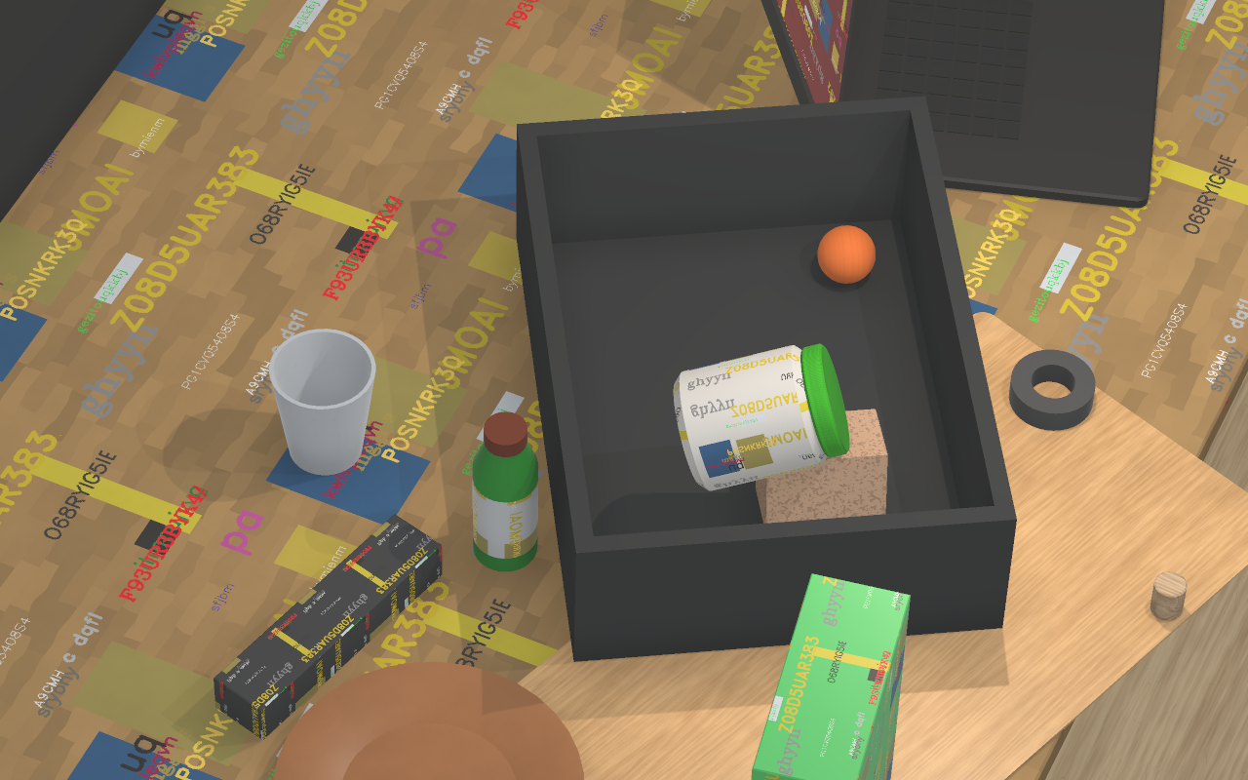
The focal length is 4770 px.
1. Across, is the cup near (323, 398) bigger than 0.1 m? (Y/N)
N
2. What distance separates the bottle near (505, 495) from the box near (328, 627)?
0.15 m
3. The roll of tape near (1046, 407) less wide than 0.04 m? (Y/N)
N
4. Longest visible extent of the box near (328, 627)?
0.19 m
